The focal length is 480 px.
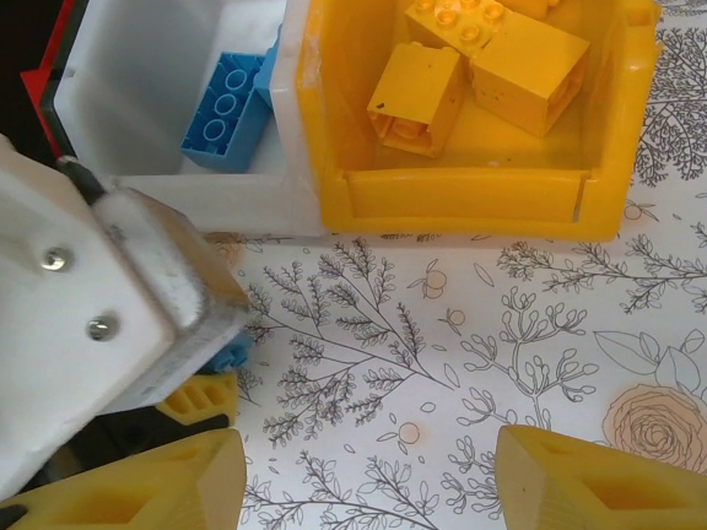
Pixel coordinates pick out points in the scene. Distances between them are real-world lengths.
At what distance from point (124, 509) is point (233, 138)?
0.683 ft

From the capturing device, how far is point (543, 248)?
0.697 feet

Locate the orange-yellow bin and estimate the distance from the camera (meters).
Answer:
(459, 195), 0.189 meters

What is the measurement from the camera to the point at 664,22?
226 mm

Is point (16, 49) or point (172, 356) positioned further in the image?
point (16, 49)

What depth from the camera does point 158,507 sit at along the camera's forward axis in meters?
0.064

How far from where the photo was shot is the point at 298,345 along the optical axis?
23.4 cm

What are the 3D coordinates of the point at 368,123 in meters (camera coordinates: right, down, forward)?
(0.008, -0.069, 0.234)

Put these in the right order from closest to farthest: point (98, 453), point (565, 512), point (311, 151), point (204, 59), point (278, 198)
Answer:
point (565, 512)
point (98, 453)
point (311, 151)
point (278, 198)
point (204, 59)

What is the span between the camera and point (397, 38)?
0.264 m

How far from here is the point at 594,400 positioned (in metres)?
0.189

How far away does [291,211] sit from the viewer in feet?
0.700

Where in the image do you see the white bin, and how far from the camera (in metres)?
[252,195], 0.218 metres

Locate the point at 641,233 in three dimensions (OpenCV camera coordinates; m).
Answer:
(0.124, -0.014, 0.202)

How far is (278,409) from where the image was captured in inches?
8.95

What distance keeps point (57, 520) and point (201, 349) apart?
2.11 inches

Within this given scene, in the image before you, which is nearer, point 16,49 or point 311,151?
point 311,151

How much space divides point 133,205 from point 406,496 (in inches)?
6.34

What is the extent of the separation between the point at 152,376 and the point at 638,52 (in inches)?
6.46
